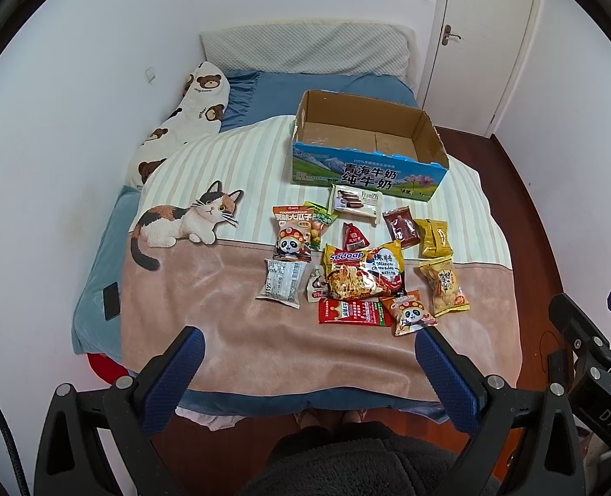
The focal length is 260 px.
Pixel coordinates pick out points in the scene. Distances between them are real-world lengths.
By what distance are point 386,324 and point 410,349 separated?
0.207ft

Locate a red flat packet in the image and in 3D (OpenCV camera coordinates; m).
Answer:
(354, 312), at (0.087, 0.116, 0.439)

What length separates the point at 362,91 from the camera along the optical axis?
1.438 metres

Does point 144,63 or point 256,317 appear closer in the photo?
point 256,317

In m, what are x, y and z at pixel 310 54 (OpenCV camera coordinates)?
(0.033, -1.447, 1.495)

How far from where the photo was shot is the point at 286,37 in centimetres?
138.8

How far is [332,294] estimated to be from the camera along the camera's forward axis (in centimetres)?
45.5

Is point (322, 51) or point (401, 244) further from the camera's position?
point (322, 51)

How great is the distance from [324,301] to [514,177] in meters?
2.380

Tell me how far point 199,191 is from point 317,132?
36.7 centimetres

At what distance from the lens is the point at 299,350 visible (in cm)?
41.2

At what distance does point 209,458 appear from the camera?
836 millimetres

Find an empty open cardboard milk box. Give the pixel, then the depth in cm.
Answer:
(366, 177), 51.0 cm

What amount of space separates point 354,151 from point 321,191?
130 mm

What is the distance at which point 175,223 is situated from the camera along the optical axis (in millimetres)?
514

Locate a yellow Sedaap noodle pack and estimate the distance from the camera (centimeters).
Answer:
(364, 272), 45.8 centimeters

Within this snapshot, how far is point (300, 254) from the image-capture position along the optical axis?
487 millimetres

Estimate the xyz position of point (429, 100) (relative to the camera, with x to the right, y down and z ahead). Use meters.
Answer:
(1.101, -1.329, 1.798)

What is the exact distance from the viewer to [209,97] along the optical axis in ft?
4.361

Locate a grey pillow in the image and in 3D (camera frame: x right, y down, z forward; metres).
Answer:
(304,48), at (-0.017, -1.480, 1.458)

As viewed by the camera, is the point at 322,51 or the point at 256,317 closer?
the point at 256,317

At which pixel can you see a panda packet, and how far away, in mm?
[291, 239], 483 mm

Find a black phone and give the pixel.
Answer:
(111, 302)
